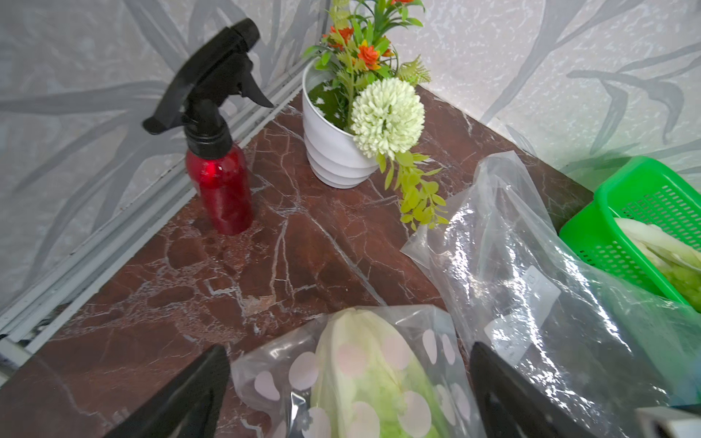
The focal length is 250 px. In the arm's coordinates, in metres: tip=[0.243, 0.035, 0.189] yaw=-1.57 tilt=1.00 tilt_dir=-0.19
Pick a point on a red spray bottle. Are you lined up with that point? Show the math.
Red spray bottle: at (213, 76)
Where the gripper would land if it went straight down: (299, 359)
Error right in the picture ≈ -0.086 m
Error up in the picture ≈ 0.145 m
Picture right, in the arm's axes = (cos(yaw), sin(yaw)) = (cos(-1.57), sin(-1.57)) = (0.001, -1.000)
Picture up, in the arm's axes = (-sin(yaw), cos(yaw)) = (1.000, 0.001)
Move = error right × picture right + error up × picture up = -0.086 × (0.001, -1.000) + 0.145 × (1.000, 0.001) = (0.145, 0.086) m
Target = tip + move = (0.243, 0.035) + (0.145, 0.086) = (0.388, 0.121) m
Distance to move = √(0.145² + 0.086²) = 0.169 m
Lined up (within 0.02 m)? 0.169 ≥ 0.02, so no
